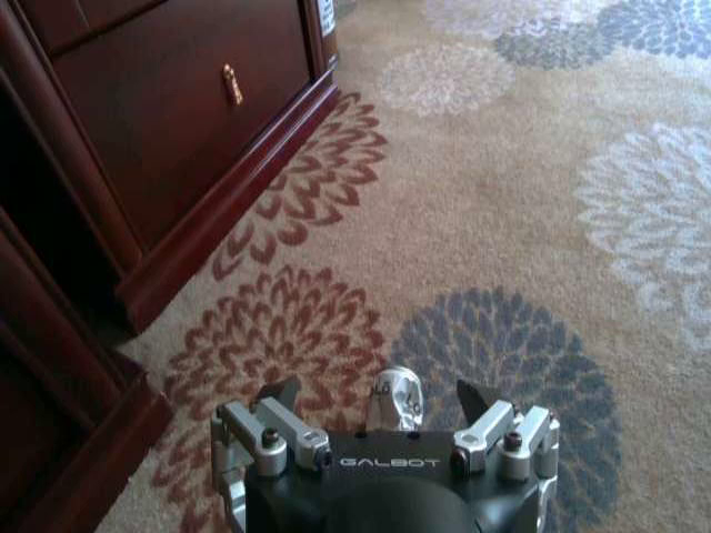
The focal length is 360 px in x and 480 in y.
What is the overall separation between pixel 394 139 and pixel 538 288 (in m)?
0.393

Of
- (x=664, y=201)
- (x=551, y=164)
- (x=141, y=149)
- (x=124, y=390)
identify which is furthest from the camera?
(x=551, y=164)

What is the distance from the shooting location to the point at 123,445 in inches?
15.56

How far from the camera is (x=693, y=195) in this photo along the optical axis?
0.543m

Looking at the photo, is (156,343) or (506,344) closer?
(506,344)

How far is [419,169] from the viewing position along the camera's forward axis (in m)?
0.681

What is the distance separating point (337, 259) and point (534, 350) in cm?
29.2

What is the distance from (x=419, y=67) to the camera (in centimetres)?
96.1

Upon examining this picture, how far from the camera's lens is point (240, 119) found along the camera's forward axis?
654 millimetres

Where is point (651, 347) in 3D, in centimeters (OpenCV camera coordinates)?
(33.5, 6.5, 41.1)

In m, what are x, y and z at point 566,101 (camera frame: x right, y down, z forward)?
(0.434, -0.267, 0.753)

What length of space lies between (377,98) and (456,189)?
14.01 inches

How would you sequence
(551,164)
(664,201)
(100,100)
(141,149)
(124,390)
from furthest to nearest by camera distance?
(551,164), (664,201), (141,149), (100,100), (124,390)

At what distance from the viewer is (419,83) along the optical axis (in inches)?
35.41

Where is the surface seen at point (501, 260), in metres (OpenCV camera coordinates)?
(0.205, -0.012, 0.519)

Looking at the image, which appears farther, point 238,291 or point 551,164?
point 551,164

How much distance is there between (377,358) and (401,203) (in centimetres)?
24.9

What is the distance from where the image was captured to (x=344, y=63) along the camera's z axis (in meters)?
1.048

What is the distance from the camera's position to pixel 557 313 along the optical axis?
1.491 feet

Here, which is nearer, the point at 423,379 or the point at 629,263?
the point at 423,379

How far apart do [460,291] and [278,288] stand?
0.266m

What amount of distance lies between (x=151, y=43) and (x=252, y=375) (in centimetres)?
36.9

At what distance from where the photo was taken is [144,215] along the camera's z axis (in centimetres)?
52.2
